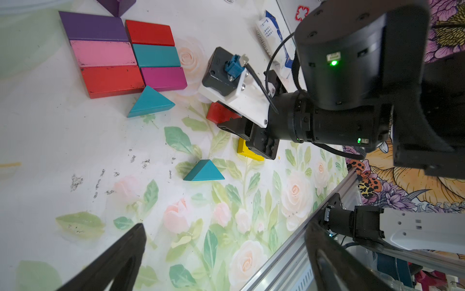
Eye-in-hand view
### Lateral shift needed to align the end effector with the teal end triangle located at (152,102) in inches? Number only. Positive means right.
-3.7

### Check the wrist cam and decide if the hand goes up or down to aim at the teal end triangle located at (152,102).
up

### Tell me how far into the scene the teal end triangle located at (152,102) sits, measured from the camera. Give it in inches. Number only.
8.1

